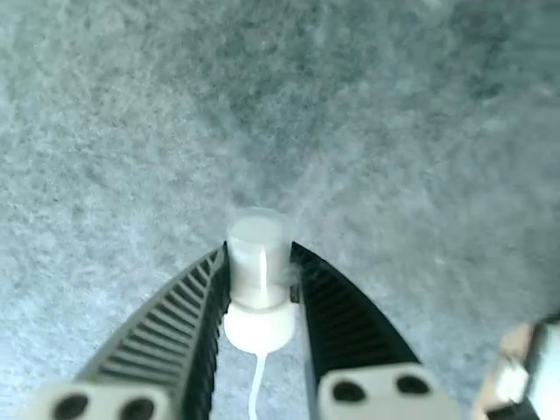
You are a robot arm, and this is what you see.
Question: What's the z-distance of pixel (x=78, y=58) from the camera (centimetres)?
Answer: about 15 cm

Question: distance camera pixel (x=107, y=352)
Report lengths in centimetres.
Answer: about 9 cm

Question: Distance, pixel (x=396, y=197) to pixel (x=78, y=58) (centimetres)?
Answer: about 14 cm

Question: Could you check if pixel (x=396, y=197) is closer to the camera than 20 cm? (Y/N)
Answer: Y

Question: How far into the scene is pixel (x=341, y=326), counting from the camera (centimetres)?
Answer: about 10 cm

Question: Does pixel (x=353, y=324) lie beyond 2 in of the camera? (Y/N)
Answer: Y

